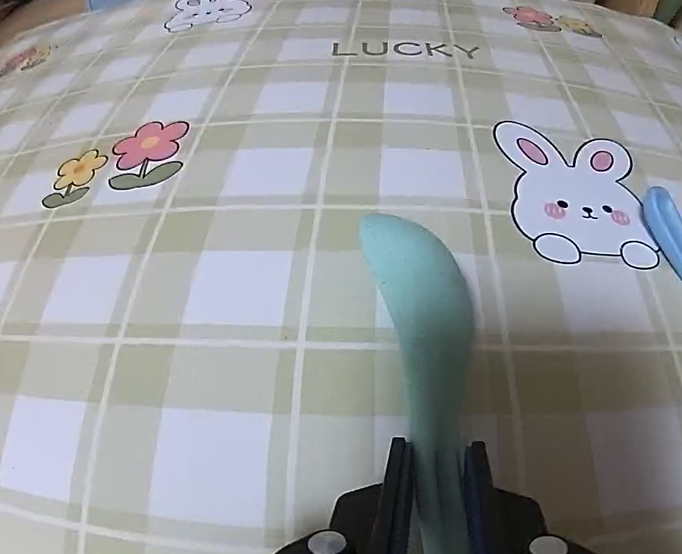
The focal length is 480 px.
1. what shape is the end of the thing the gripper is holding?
it's a curved, flattish blade shape with a rounded tip.
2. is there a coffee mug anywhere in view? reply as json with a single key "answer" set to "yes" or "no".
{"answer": "no"}
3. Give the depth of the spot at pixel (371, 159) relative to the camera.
20.6 centimeters
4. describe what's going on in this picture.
a black gripper is holding a pale green utensil over a surface with a green and white checked pattern. the surface is decorated with cartoon bunnies, flowers and some lettering. part of a blue object pokes in at the right edge.
